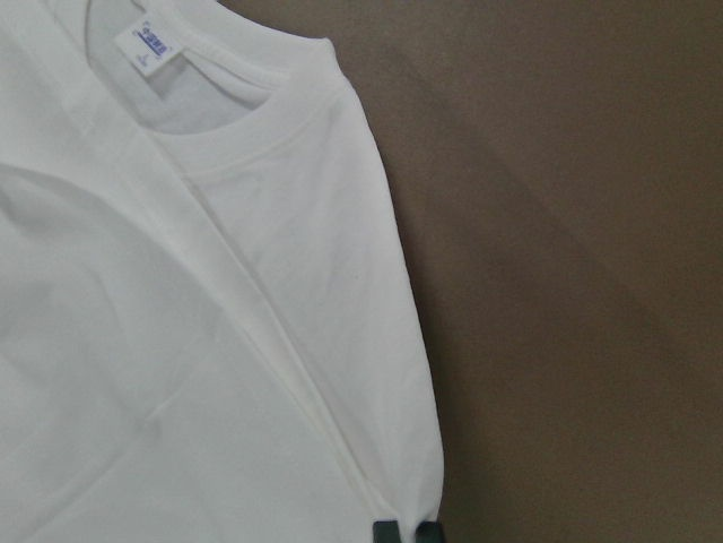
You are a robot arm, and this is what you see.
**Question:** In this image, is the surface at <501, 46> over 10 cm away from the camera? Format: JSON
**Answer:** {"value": true}

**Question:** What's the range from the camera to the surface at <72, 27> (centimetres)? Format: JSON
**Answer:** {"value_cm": 27.5}

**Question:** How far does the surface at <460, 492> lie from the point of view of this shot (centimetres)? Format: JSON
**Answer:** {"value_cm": 21.7}

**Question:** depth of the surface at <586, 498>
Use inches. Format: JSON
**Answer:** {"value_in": 8.1}

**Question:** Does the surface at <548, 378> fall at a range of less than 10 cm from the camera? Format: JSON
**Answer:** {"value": false}

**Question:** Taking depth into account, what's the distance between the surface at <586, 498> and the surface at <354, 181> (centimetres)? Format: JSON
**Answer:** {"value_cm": 16.1}

